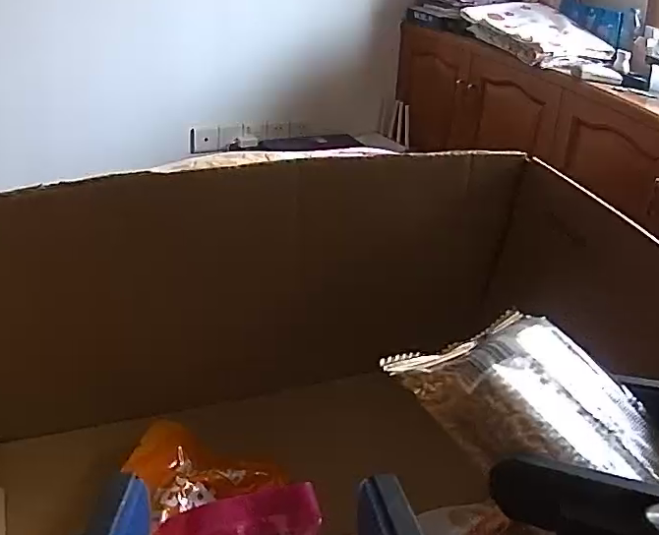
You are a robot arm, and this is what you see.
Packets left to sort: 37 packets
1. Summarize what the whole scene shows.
A camera looks into an open cardboard box holding a few wrapped packets, including shiny, orange and pink ones, with blue-tipped gripper fingers at the bottom edge. Behind the box are a pale wall with power outlets and wooden cabinets with assorted items piled on top.
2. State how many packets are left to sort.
There are 37 packets left to sort.
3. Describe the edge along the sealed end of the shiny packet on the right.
Zigzag, serrated edge
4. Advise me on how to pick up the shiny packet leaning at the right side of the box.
Grip it gently by its sealed edge so the wrapper doesn't burst and the contents aren't crushed.
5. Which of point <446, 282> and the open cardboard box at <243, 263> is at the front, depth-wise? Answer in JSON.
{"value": "open cardboard box at <243, 263>"}
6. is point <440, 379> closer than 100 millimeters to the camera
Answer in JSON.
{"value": false}
